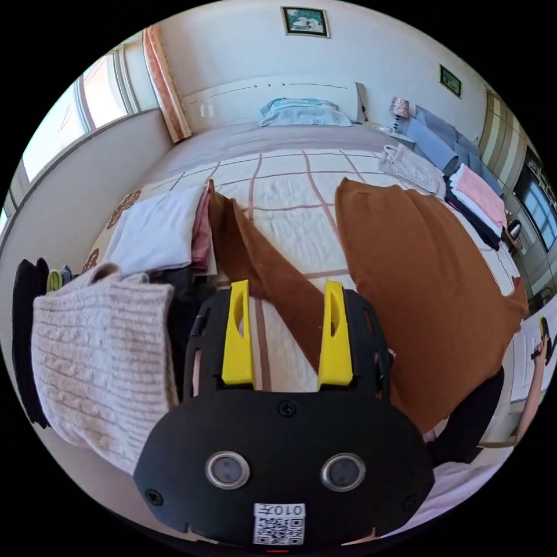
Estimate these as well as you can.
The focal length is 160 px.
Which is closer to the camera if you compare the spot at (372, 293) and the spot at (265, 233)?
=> the spot at (372, 293)
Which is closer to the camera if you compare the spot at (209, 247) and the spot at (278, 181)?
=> the spot at (209, 247)
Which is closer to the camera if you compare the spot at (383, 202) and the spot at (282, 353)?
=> the spot at (282, 353)
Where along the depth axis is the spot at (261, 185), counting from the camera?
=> 46.5 centimetres
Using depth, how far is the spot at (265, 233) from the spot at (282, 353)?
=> 25.5 centimetres
